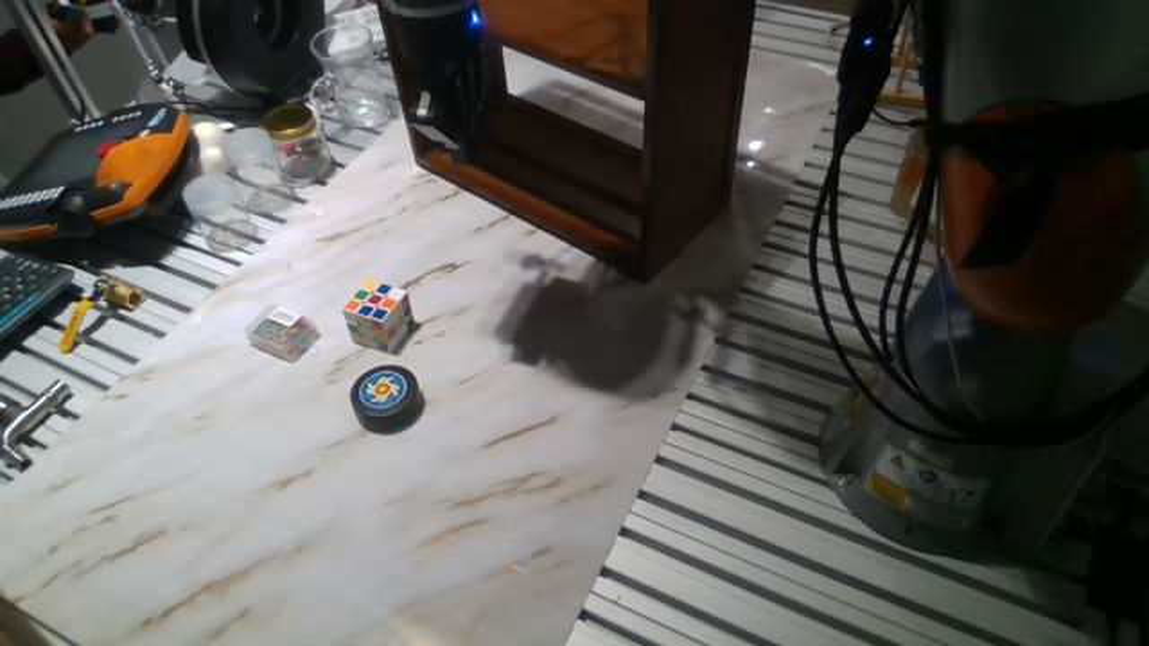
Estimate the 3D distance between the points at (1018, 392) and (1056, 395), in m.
0.032
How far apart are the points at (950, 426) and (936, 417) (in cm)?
1.3
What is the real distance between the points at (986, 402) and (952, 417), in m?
0.028
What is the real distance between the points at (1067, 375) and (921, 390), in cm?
10.8
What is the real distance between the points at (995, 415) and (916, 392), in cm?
6.0
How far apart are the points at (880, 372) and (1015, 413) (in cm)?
11.0
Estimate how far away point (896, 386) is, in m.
0.701
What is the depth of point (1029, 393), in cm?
65.0
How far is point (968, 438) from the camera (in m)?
0.672
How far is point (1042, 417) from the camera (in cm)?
65.5
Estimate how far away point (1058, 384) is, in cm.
65.1
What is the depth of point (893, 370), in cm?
70.4
